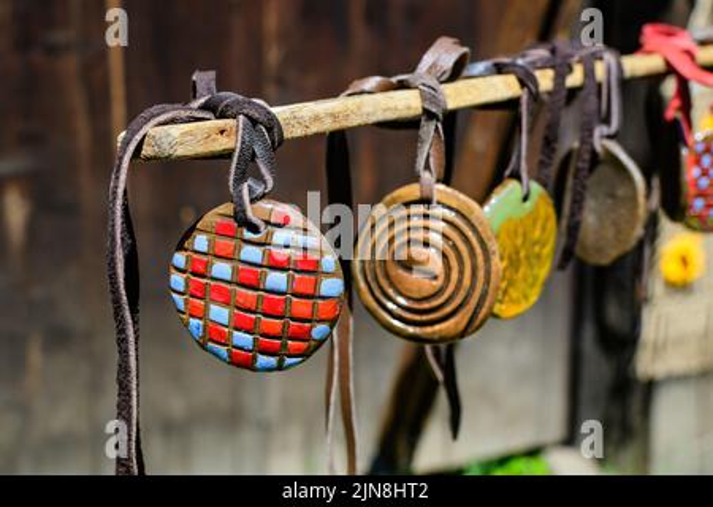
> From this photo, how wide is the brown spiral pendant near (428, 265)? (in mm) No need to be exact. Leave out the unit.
47
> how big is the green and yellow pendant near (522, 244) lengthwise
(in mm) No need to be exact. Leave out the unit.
45
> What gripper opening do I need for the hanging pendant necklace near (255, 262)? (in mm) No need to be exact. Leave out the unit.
48
